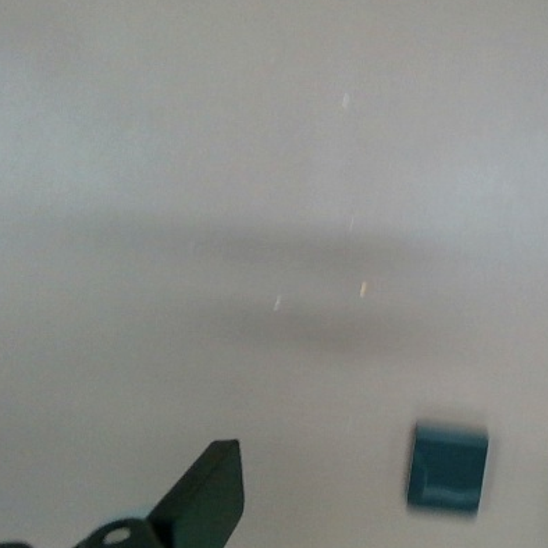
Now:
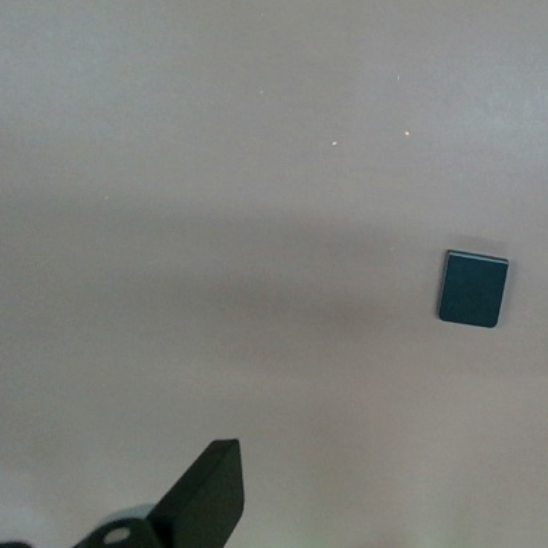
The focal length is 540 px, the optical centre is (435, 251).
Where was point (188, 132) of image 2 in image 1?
[102, 296]
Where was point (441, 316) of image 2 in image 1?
[411, 505]
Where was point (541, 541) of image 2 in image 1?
out of view
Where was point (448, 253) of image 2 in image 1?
[416, 426]
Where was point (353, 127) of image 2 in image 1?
[298, 283]
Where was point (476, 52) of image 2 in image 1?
[438, 192]
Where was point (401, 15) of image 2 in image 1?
[349, 155]
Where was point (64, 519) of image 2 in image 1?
out of view
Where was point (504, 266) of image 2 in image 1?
[483, 441]
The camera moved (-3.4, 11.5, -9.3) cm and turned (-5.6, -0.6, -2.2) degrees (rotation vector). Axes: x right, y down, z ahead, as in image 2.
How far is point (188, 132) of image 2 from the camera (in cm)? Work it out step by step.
In image 1: (102, 296)
Lens distortion: small
With the camera's turn undone = (102, 296) rotated by (5.6, 0.6, 2.2) degrees = (110, 230)
Disparity in y = 230 − 132 = 98 px
Pixels from centre = 230 − 251 = -21 px
Depth = (focal length × move down − pixels from centre × move ahead) / disparity = (540 × 11.5 − (-21) × (-9.3)) / 98 = (6210 − 195.3) / 98 = 6014.7 / 98 = 61.4 cm
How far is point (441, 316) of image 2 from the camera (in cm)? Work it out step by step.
In image 1: (411, 505)
Lens distortion: small
With the camera's turn undone = (411, 505) rotated by (5.6, 0.6, 2.2) degrees = (409, 442)
Disparity in y = 442 − 316 = 126 px
Pixels from centre = 442 − 251 = 191 px
Depth = (focal length × move down − pixels from centre × move ahead) / disparity = (540 × 11.5 − 191 × (-9.3)) / 126 = (6210 − (-1776.3)) / 126 = 7986.3 / 126 = 63.4 cm
